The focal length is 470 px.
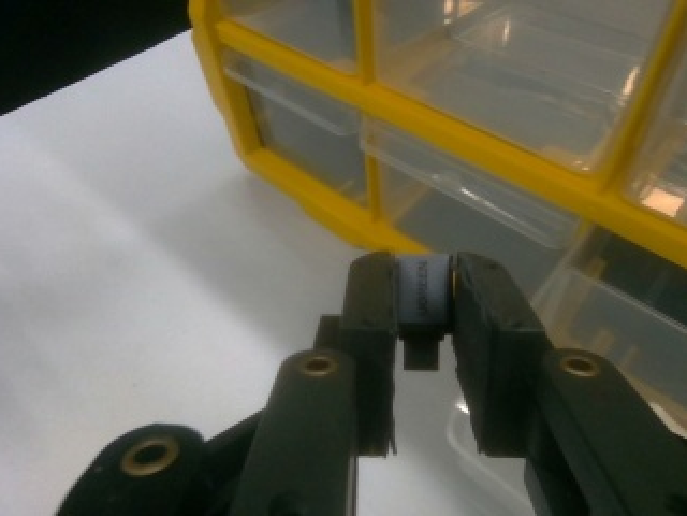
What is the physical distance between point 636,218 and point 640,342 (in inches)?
1.85

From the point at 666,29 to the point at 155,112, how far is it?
0.43 meters

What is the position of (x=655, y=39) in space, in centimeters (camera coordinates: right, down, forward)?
(9.0, -6.3, 12.7)

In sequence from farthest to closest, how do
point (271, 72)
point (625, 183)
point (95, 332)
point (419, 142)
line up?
point (95, 332) → point (271, 72) → point (419, 142) → point (625, 183)

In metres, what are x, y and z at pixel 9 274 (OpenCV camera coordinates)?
(-0.227, 0.011, 0.336)

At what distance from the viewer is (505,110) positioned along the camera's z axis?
18.4cm

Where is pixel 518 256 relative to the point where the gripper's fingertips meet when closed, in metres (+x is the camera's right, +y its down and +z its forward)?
(0.071, -0.007, 0.120)

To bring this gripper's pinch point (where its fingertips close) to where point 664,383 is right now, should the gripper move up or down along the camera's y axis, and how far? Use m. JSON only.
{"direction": "down", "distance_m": 0.041}

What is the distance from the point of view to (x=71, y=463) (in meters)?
0.25

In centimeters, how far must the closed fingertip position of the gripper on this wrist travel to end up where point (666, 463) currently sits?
6.8

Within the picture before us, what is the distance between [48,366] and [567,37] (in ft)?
1.03

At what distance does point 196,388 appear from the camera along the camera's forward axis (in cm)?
26.9

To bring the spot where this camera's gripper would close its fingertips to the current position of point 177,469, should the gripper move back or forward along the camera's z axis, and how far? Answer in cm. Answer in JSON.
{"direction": "back", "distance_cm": 5.6}

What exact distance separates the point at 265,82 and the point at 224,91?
0.166 feet

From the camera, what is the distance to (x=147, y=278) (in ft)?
1.06

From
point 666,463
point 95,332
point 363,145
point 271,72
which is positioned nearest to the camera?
point 666,463

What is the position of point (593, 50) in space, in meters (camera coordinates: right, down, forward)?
(0.084, -0.070, 0.149)

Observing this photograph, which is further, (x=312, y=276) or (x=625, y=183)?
(x=312, y=276)

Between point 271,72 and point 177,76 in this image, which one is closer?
point 271,72

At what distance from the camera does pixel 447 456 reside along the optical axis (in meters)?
0.23

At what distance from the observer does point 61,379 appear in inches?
11.04

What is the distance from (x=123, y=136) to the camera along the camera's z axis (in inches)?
16.91

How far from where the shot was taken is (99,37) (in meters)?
0.51

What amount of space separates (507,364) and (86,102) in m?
0.51

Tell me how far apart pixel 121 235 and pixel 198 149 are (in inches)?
4.03

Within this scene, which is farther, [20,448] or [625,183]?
[20,448]

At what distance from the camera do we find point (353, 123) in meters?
0.24
